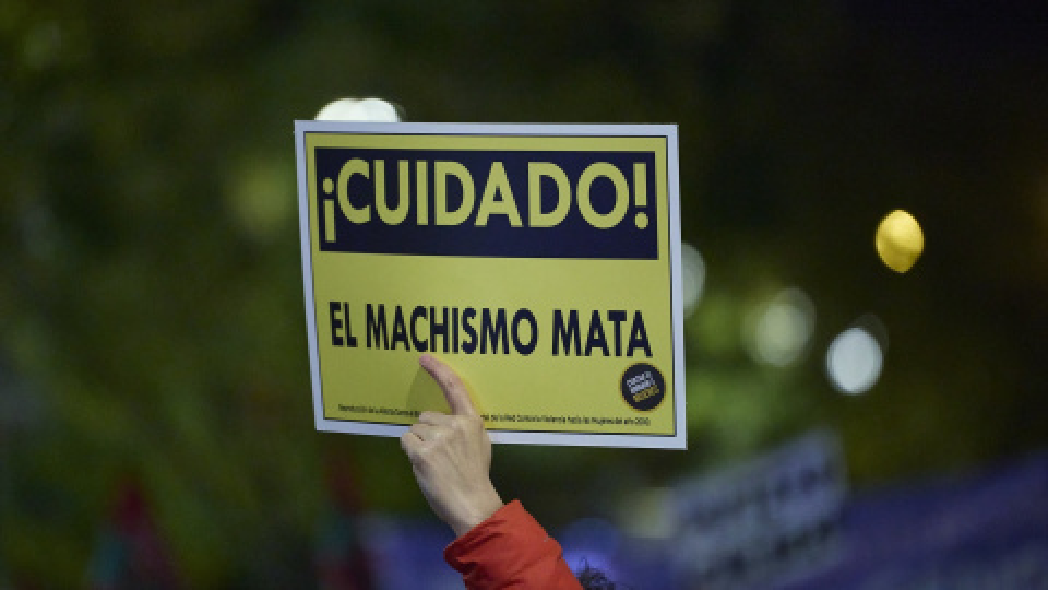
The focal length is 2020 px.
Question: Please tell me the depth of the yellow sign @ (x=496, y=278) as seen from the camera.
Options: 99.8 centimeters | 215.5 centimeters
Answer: 215.5 centimeters

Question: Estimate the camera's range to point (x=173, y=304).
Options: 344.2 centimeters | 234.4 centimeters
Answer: 234.4 centimeters

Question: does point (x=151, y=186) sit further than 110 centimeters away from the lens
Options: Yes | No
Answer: Yes

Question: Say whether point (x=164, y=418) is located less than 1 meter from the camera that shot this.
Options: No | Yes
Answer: No

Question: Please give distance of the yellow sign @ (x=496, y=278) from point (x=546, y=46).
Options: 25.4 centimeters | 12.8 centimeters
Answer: 25.4 centimeters

